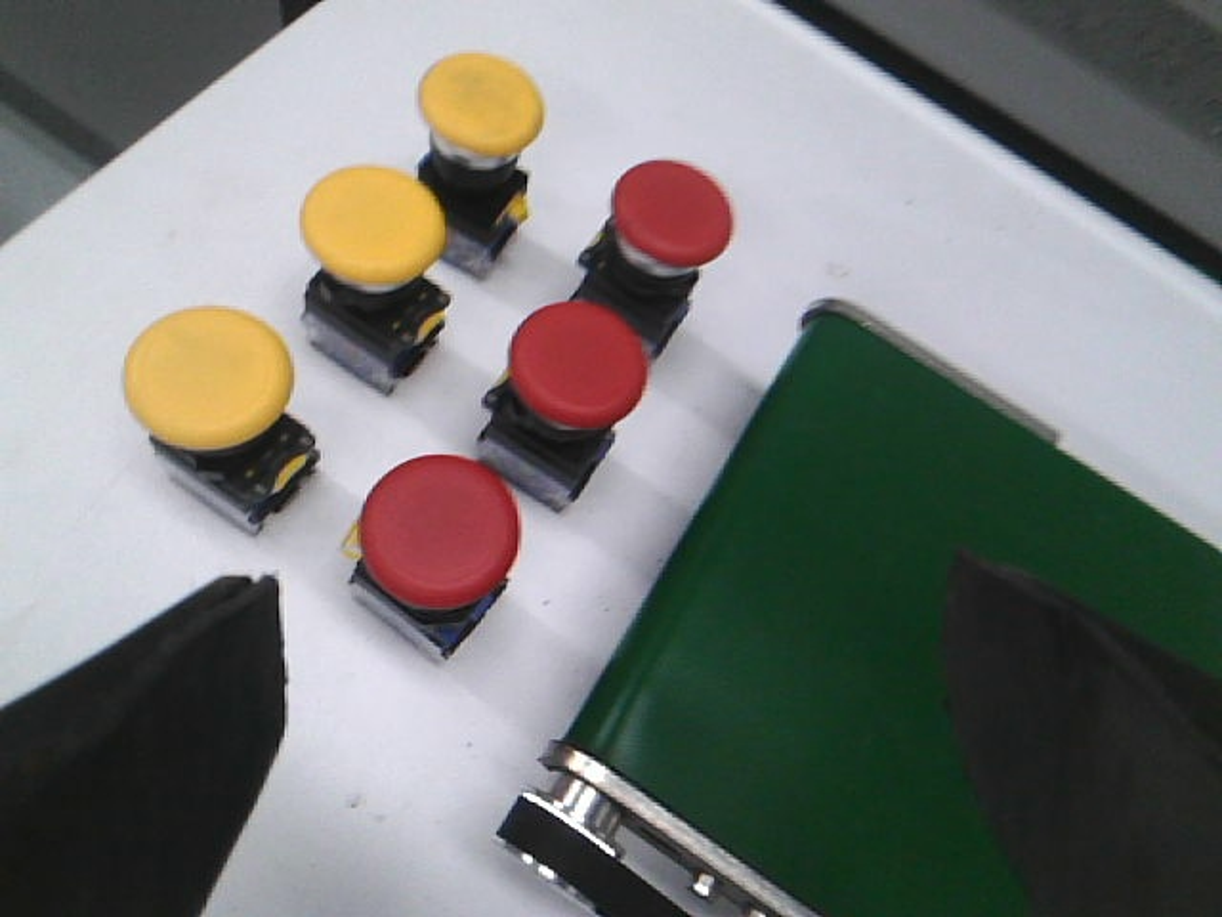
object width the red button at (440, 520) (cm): 4
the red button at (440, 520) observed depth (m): 0.22
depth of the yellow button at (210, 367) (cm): 22
